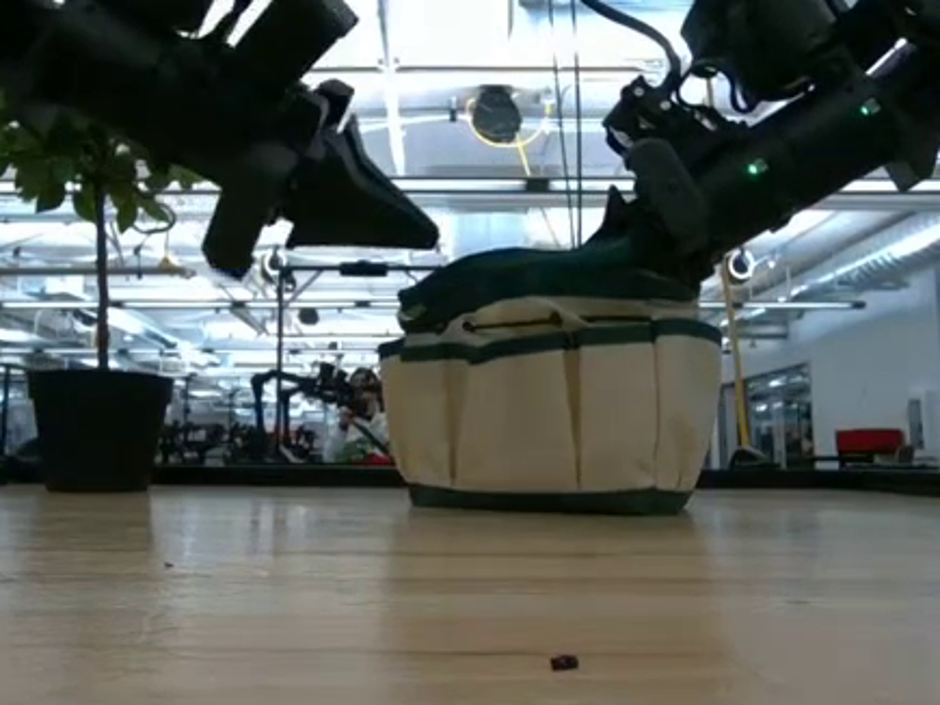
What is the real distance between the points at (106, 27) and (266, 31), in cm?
7.8
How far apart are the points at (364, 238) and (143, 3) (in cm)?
15.9
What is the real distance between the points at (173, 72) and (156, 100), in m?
0.01
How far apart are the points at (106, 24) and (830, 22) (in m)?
0.37
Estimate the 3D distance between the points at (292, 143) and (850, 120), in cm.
28.6
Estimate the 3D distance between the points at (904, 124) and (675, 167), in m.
0.14
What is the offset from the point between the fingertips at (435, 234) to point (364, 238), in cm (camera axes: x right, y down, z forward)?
-3.8, 0.5, -1.3
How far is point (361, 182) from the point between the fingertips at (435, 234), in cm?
5.3
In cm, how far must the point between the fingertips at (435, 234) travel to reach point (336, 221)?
5.5
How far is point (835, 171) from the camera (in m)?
0.38
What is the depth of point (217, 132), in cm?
33.6
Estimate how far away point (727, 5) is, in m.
0.39
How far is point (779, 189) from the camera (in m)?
0.38
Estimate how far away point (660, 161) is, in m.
0.33
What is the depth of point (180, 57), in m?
0.33
